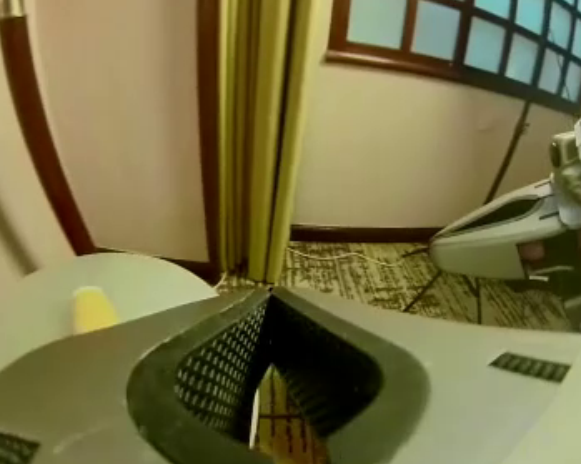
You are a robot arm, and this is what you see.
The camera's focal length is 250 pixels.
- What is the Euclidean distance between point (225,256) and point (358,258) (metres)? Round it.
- approx. 0.68 metres
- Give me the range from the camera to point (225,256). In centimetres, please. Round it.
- approx. 111 centimetres
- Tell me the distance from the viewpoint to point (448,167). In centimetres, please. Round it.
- approx. 115 centimetres
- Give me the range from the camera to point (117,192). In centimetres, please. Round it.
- approx. 80 centimetres
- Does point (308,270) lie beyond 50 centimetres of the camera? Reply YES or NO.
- YES
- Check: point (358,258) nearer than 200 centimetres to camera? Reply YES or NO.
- YES
